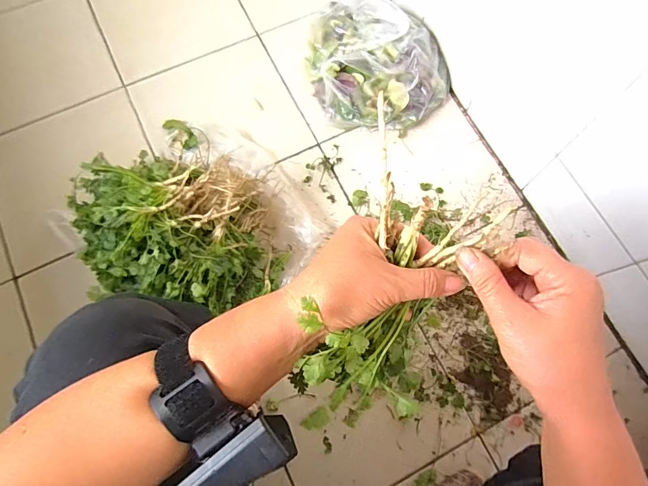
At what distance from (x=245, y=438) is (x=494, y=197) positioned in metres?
0.670

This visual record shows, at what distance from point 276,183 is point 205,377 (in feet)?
1.730

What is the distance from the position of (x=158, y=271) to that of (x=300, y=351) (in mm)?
408

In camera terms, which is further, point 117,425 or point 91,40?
point 91,40

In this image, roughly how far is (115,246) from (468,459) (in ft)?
2.083

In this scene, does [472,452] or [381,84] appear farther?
[381,84]

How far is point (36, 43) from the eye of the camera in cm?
88.2

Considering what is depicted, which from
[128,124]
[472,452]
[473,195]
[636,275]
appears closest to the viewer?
[636,275]

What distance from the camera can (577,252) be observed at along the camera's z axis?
2.173 feet

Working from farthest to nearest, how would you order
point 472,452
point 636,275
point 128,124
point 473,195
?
point 128,124
point 473,195
point 472,452
point 636,275

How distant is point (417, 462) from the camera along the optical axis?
62.7 centimetres

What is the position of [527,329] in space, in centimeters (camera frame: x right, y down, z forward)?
(12.4, 5.3, 22.9)

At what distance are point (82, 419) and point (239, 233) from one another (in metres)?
0.457

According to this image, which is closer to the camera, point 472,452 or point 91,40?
point 472,452

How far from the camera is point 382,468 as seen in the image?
2.070 feet

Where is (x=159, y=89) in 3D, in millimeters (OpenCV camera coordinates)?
(-351, -332, 881)

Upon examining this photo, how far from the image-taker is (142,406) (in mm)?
237

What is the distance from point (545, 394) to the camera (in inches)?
8.83

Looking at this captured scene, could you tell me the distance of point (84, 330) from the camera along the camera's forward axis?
0.315m

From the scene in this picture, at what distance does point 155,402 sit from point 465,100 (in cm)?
78.7

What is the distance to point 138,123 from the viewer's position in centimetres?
85.6

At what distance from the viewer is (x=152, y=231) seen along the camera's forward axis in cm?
56.2

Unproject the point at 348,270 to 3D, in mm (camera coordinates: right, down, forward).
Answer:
(17, 18, 251)
